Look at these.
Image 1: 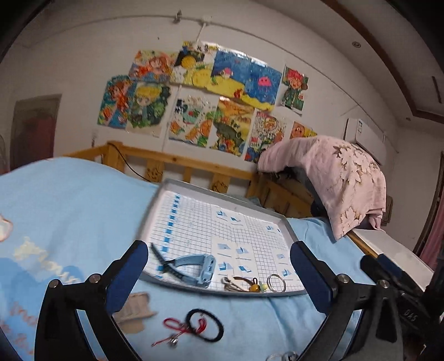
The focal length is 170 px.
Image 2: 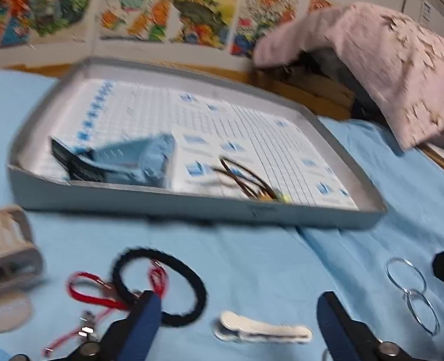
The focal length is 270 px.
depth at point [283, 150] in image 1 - 90.1 cm
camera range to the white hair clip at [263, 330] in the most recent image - 12.6 cm
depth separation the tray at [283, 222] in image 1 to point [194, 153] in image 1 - 64.6 cm
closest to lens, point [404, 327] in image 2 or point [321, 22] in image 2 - point [404, 327] in image 2
